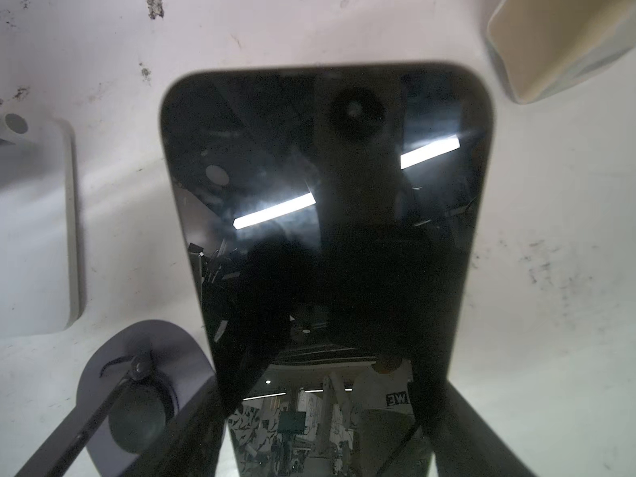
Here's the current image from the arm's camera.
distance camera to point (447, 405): 79 millimeters
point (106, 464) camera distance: 152 millimeters
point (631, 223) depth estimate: 114 millimeters
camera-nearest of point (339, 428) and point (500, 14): Point (339, 428)
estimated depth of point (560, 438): 116 millimeters
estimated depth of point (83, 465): 155 millimeters
